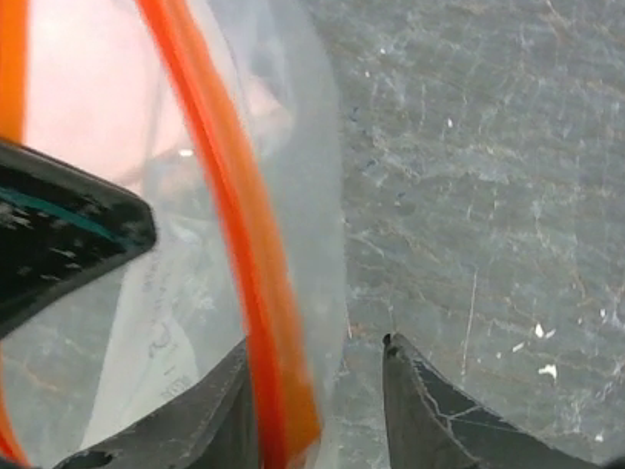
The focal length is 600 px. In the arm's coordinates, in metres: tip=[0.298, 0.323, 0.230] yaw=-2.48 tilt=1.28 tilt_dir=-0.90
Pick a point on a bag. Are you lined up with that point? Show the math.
Bag: pixel (119, 348)
Spot straight below the gripper: (343, 445)
Gap right in the image ≈ -0.139 m
Gap up in the image ≈ 0.060 m
Image right, in the arm's axes = (cos(yaw), sin(yaw)) = (cos(-2.48), sin(-2.48)) = (-0.789, -0.614)
Image up, in the arm's axes = (-sin(yaw), cos(yaw)) = (0.614, -0.789)
Move = gap right × image right + gap up × image up = -0.139 × (-0.789, -0.614) + 0.060 × (0.614, -0.789) = (0.147, 0.038) m
Goal = tip + move = (0.298, 0.323) + (0.147, 0.038) = (0.445, 0.361) m
Distance to move = √(0.147² + 0.038²) = 0.152 m
Lined up (within 0.02 m)? 0.152 ≥ 0.02, so no
